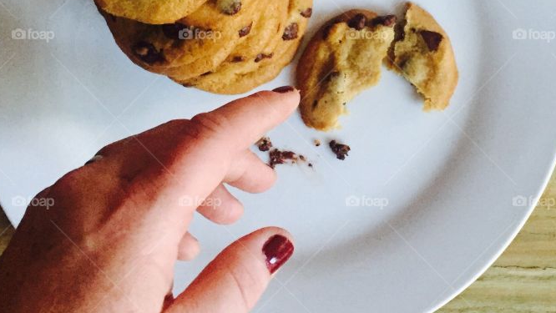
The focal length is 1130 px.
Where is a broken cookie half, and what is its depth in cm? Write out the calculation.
Pixel: (365, 56)
Edge pixels: (296, 78), (450, 42)
Span in pixels = sqrt((450 - 296)**2 + (78 - 42)**2) = 158 px
Physical span ~ 7.0 cm
Depth = focal length * physical span / span in pixels = 1130 * 7.0 / 158 = 50.1 cm
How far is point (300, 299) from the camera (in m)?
0.481
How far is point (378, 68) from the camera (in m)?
0.498
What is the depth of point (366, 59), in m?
0.497
